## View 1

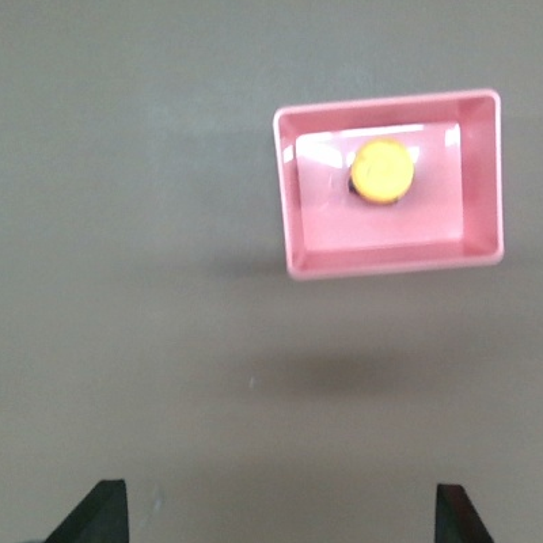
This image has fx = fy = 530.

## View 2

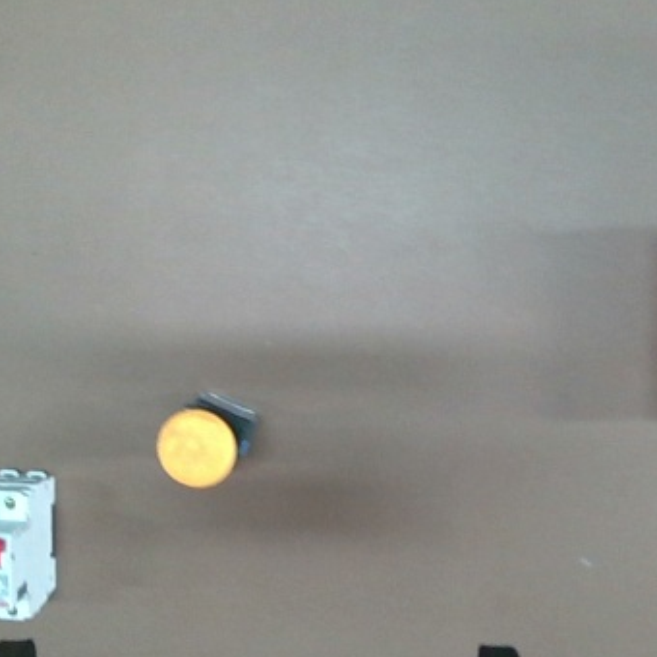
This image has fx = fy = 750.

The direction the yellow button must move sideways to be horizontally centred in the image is right.
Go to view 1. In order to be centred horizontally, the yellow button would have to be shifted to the left.
